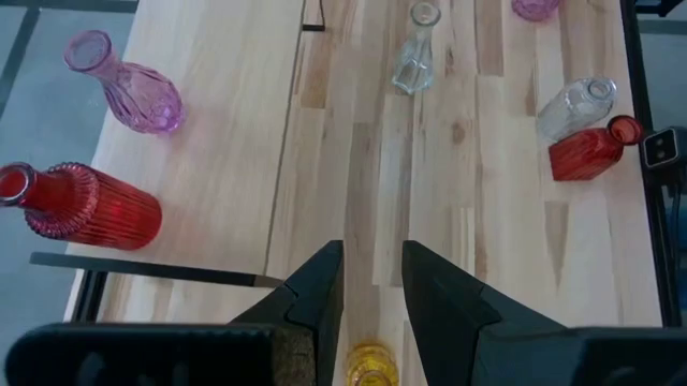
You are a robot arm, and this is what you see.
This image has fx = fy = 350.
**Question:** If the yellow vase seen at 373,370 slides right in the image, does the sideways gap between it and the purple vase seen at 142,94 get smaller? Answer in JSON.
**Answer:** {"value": "no"}

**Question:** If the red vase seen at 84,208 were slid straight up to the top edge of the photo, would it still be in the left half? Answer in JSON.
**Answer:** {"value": "yes"}

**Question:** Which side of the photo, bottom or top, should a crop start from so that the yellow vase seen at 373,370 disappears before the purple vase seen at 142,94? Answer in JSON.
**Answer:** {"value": "bottom"}

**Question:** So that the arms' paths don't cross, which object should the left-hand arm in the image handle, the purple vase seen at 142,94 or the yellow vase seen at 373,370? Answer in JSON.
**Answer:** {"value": "the purple vase"}

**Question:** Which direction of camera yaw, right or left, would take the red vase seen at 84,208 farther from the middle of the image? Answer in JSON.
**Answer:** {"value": "right"}

